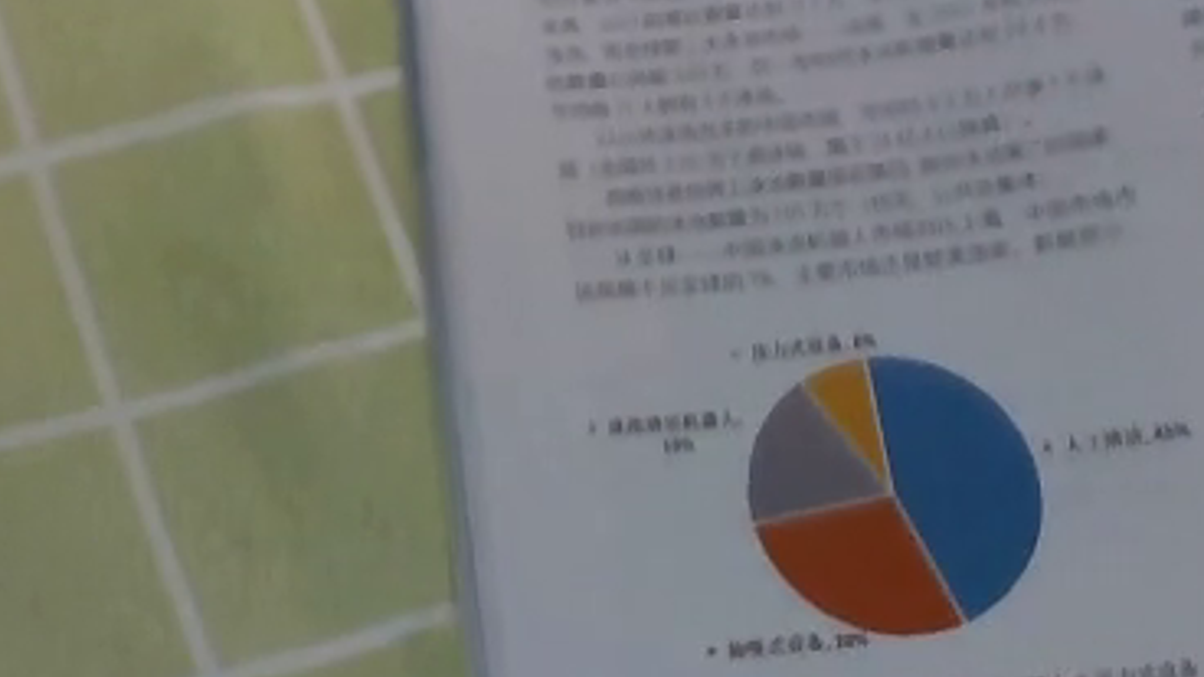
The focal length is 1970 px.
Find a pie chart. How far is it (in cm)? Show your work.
Position in the image: (894, 498)
Edges: (750, 495), (1042, 495)
Size in the image = 1042 - 750 = 292 px
Actual size: about 4.6 cm
Depth = focal length * actual size / size in the image = 1970 * 4.6 / 292 = 31.0 cm
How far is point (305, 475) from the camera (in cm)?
29.5
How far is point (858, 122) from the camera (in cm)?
33.6
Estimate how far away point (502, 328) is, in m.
0.311
